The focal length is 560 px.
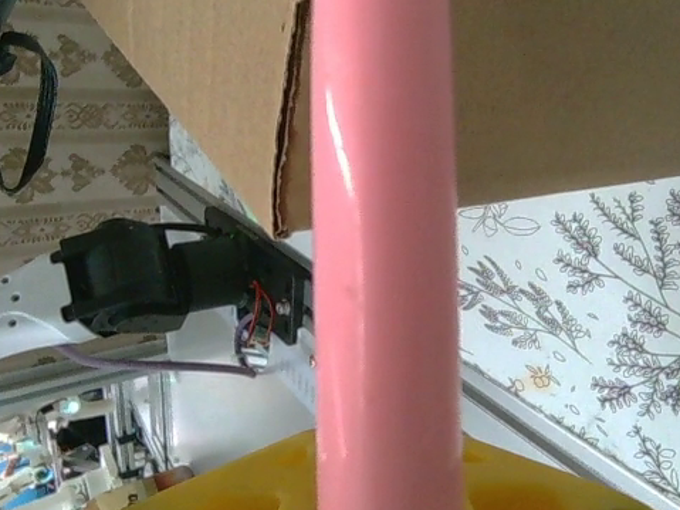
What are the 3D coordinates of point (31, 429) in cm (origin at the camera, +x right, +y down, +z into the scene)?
(-63.7, 36.1, 118.1)

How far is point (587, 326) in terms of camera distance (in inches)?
8.93

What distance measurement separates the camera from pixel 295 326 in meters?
0.453

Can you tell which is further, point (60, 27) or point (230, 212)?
point (60, 27)

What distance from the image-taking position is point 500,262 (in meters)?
0.263

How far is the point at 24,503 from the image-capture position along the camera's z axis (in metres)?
1.236

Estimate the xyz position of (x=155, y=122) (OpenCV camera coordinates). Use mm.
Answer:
(-246, -176, 748)

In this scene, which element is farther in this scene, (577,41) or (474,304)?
(474,304)

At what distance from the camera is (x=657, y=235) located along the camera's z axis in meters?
0.196

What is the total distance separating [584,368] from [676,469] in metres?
0.049

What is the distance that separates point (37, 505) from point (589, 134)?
1449 mm

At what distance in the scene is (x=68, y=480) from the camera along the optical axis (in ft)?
4.268

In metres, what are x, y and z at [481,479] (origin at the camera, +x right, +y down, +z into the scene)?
(0.018, 0.029, 0.071)

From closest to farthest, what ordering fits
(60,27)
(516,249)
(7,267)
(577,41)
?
(577,41) < (516,249) < (60,27) < (7,267)

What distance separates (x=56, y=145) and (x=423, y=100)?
753 millimetres

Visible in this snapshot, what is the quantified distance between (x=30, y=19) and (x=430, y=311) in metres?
0.747

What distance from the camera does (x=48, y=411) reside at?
119.0 cm

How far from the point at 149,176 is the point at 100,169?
0.064 meters

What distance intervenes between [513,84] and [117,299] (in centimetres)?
38.0

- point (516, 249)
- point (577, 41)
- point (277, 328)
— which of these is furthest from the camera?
point (277, 328)

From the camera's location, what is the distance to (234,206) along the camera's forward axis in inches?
21.29

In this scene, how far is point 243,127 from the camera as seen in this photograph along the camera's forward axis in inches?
3.44

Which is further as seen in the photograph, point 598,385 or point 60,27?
point 60,27
